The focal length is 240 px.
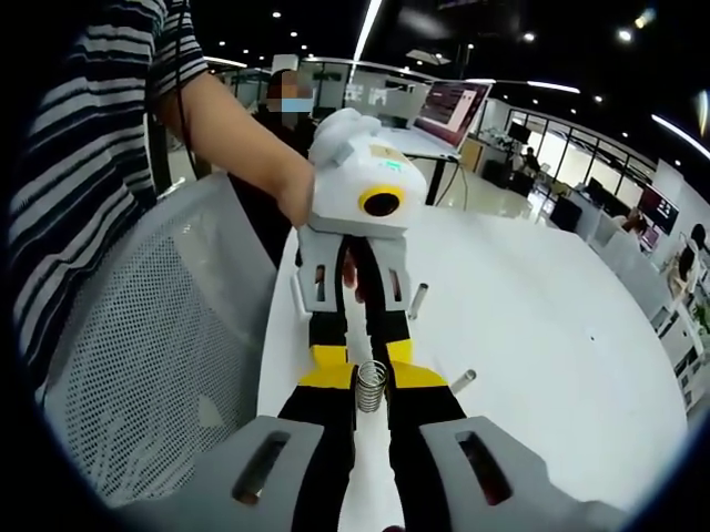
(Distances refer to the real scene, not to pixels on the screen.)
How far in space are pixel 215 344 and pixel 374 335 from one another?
0.17m

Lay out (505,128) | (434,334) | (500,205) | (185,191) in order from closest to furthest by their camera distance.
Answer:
(185,191) → (434,334) → (500,205) → (505,128)

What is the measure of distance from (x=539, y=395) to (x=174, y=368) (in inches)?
16.61

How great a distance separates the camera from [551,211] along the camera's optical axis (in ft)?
11.24

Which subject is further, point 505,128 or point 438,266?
point 505,128

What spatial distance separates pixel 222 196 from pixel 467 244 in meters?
0.48

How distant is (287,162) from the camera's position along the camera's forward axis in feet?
0.64

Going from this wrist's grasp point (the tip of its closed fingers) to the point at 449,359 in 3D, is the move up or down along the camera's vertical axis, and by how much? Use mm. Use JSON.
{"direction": "down", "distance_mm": 60}

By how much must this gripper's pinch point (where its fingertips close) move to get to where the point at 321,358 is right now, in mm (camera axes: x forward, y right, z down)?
(12, -31, -1)

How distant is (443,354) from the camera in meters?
0.27

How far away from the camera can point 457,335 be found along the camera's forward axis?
0.960ft

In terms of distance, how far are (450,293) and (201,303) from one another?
1.137ft

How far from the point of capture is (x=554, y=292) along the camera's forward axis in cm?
40.5

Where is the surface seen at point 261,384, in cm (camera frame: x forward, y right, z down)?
(20.5, -10.7, 12.7)

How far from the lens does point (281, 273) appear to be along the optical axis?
1.114 feet

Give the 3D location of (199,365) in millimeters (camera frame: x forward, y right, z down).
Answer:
(167, -156, 98)

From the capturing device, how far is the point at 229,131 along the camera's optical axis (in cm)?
18.1

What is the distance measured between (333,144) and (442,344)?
26.1 centimetres

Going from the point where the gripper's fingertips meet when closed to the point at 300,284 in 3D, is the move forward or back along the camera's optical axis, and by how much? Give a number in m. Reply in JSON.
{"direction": "forward", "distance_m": 0.026}

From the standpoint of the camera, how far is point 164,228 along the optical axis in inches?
6.19

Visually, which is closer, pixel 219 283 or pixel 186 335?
pixel 186 335

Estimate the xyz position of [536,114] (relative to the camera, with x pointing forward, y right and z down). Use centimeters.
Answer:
(370.6, 422.3, -362.1)

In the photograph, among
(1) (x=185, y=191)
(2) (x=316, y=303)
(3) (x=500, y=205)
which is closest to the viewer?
(2) (x=316, y=303)

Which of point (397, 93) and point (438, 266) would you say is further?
point (397, 93)

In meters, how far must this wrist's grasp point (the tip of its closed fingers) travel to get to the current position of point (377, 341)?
0.03

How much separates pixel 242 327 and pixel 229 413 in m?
0.11

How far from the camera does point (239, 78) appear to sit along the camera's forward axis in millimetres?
3209
